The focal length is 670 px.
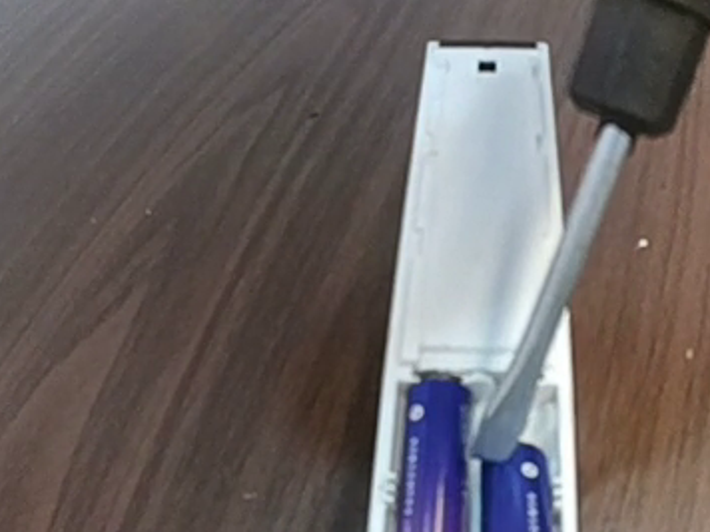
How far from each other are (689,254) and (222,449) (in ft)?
0.355

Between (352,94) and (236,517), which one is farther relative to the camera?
(352,94)

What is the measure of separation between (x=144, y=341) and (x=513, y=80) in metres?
0.104

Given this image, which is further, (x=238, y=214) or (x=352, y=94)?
(x=352, y=94)

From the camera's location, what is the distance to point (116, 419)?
0.142m

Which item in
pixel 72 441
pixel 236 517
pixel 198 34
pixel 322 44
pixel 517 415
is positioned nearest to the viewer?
pixel 517 415

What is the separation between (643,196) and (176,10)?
220 millimetres

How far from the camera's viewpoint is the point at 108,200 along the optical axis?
0.196 metres

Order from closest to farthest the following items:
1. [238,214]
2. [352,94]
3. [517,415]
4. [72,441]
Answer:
[517,415] → [72,441] → [238,214] → [352,94]

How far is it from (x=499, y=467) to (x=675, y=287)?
6.7 cm

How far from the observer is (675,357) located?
0.393 feet

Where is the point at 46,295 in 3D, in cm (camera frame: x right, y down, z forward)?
(-8.6, 0.7, 17.5)

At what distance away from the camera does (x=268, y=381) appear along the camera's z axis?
13.8cm

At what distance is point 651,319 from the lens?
4.99 inches

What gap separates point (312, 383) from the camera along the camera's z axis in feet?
0.445

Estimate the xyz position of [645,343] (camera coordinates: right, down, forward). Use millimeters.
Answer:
(57, 15, 123)

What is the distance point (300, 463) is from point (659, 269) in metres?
0.086

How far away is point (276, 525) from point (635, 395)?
72 mm

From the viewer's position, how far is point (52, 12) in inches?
13.01

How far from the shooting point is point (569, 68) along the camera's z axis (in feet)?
0.621

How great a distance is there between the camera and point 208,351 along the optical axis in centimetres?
14.8

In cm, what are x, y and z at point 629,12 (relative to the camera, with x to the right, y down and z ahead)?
(2.8, -2.7, 6.4)

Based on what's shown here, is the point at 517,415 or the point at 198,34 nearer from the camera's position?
the point at 517,415
